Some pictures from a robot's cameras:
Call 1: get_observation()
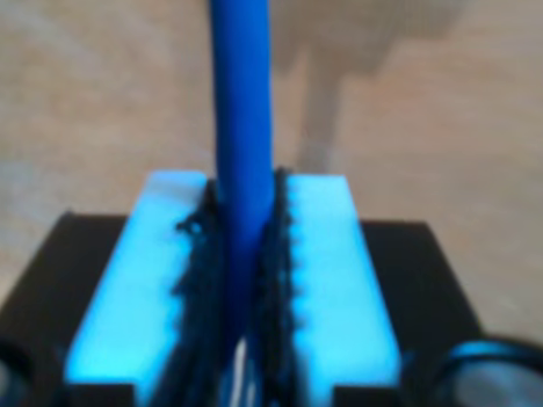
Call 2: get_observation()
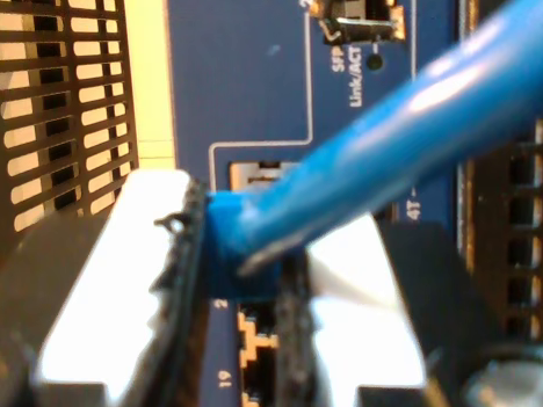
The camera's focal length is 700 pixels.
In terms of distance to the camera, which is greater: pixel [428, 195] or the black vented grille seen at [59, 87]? the black vented grille seen at [59, 87]
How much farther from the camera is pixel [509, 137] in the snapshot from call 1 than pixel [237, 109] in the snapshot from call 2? 6.8 cm
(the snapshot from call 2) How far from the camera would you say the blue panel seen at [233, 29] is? about 10.6 cm
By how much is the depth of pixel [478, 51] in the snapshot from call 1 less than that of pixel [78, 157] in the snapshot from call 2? 25.7 cm
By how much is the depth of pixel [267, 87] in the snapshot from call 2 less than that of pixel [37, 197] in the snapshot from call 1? 8.9 cm
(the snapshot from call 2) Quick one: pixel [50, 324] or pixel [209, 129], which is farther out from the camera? pixel [209, 129]
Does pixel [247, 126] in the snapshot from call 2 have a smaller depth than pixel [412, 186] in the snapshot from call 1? yes
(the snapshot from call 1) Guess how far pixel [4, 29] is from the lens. about 17.3 cm
